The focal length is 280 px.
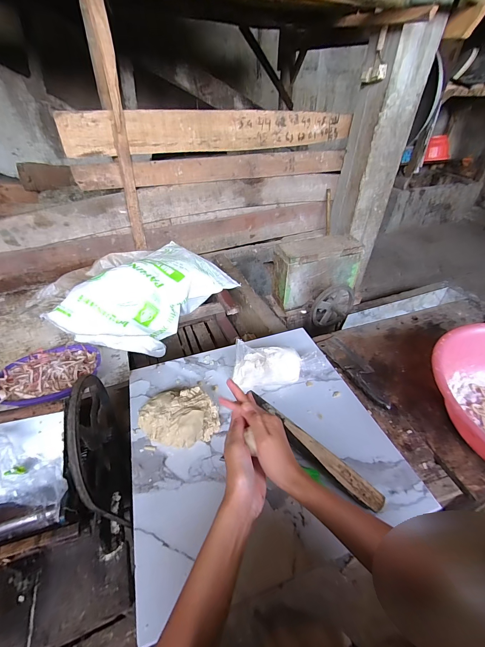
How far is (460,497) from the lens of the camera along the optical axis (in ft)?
1.688

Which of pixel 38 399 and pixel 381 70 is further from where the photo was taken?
pixel 381 70

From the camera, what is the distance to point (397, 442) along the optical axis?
578 mm

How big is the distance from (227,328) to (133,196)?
0.803 m

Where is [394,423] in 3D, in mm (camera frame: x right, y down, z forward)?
(327, 215, 609)

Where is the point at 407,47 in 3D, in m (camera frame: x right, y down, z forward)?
(0.771, -1.289, 1.318)

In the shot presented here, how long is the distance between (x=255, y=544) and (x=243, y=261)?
157.2 cm

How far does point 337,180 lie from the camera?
6.030 ft

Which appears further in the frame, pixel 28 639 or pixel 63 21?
pixel 63 21

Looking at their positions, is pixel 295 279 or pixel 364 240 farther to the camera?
pixel 364 240

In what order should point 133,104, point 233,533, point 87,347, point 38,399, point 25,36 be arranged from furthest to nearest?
point 133,104 → point 25,36 → point 87,347 → point 38,399 → point 233,533

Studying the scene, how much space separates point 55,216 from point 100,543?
1321 millimetres

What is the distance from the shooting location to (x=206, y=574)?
0.935ft

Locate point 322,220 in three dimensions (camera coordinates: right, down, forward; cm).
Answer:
(55.5, -71.5, 196.7)

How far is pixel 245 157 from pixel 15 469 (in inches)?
62.38

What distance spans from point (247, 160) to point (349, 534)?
5.407 feet

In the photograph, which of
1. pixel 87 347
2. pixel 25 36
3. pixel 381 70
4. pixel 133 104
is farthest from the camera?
pixel 133 104

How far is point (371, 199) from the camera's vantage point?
176.2 cm

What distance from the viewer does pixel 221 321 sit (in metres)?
1.374

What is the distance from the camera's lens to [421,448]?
0.568 metres

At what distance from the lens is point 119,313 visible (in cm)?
108.3

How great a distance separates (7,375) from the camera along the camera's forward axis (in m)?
0.883

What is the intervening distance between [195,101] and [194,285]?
6.464 ft
